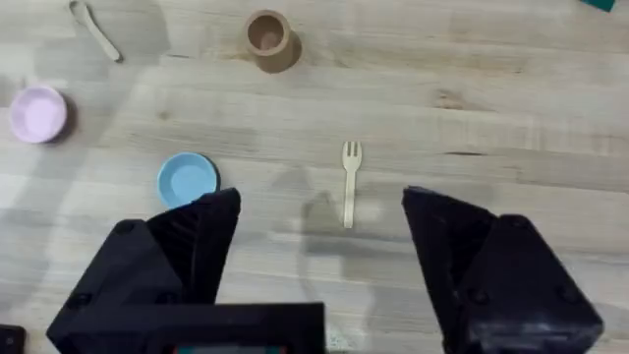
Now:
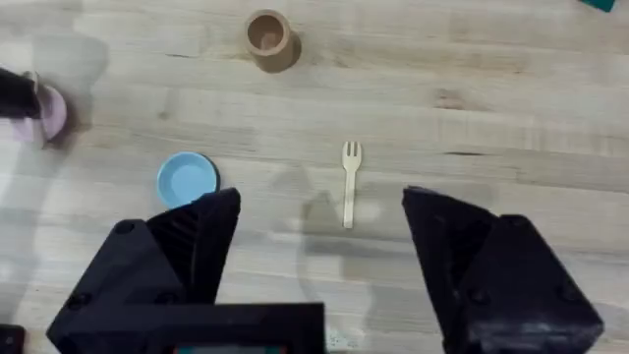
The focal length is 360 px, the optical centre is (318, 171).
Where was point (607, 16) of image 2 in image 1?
[608, 16]
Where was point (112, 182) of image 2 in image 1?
[112, 182]
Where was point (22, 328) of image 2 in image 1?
[22, 329]
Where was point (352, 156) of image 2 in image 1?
[352, 156]
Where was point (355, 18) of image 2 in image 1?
[355, 18]
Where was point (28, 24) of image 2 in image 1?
[28, 24]
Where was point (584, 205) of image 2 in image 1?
[584, 204]
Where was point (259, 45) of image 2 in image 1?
[260, 45]
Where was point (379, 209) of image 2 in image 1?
[380, 209]
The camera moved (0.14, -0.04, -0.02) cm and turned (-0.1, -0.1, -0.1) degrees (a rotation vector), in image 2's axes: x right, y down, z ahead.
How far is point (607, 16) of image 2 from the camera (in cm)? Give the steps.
In image 1: (608, 16)
Lens distortion: small
Without the rotation = (608, 16) rotated by (0.1, 0.1, 0.1) degrees = (610, 16)
Disparity in x = 610 - 607 = 3 px, too small to triangulate
Depth by eye ≈ 48.0 cm
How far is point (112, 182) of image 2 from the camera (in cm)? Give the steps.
In image 1: (112, 182)
Lens distortion: small
Without the rotation = (112, 182) rotated by (0.1, 0.1, 0.1) degrees = (113, 181)
Disparity in x = 113 - 112 = 1 px, too small to triangulate
Depth by eye ≈ 48.3 cm
